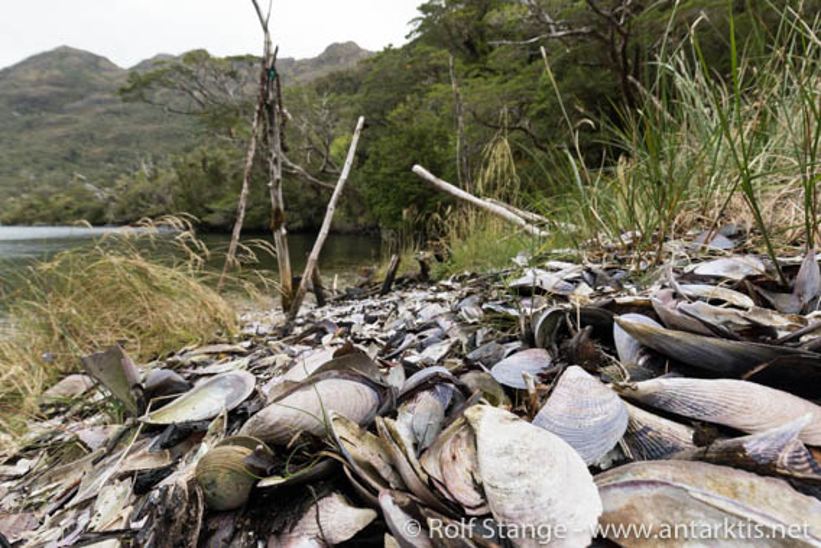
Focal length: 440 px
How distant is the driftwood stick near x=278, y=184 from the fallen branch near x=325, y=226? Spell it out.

Twenty-nine centimetres

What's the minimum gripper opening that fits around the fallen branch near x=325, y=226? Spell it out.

Three centimetres

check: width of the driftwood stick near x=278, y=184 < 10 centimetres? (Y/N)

Y

